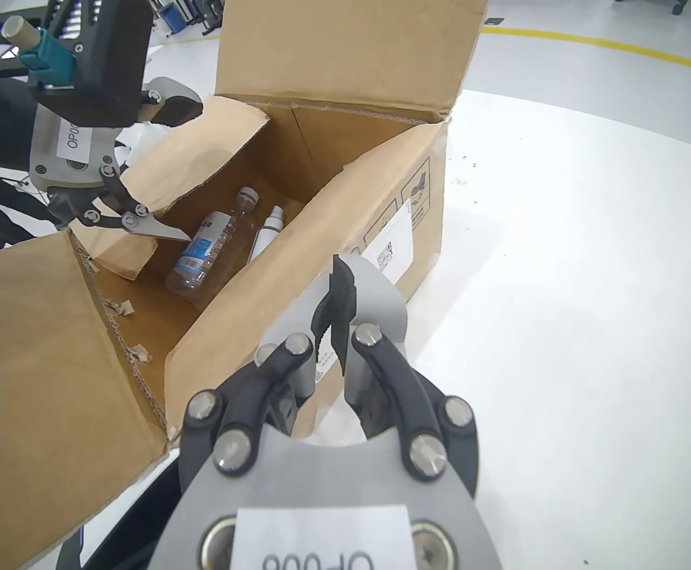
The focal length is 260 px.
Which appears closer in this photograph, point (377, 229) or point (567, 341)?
point (377, 229)

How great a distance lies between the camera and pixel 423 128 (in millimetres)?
165

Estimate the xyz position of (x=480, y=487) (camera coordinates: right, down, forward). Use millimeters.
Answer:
(111, 163, 187)

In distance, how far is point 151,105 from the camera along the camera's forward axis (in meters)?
0.200

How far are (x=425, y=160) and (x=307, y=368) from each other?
14.6 centimetres

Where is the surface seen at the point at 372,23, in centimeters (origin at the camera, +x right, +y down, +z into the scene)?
(2.6, -18.0, 17.5)

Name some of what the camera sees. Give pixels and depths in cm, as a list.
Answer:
- bottle [208,249]: 32.1 cm

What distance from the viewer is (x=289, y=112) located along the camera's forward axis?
0.814 ft

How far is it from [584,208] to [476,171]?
12.6 cm

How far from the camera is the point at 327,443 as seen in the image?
23.7 cm

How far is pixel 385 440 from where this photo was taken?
0.198ft

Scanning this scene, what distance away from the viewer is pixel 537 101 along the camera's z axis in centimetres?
117.7

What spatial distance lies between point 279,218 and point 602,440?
389 mm

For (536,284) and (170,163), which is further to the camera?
(170,163)

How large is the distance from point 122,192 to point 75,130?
0.047 metres

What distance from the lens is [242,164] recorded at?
1.134 ft

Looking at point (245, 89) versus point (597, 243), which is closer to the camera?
point (597, 243)

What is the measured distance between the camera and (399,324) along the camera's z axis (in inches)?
3.64
